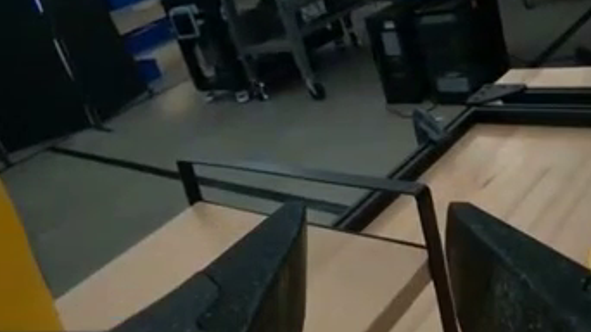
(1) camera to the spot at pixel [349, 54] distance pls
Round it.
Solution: 4.6m.
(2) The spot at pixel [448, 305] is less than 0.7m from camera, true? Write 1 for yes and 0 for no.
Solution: 1
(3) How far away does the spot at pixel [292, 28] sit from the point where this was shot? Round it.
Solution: Depth: 3.6m.
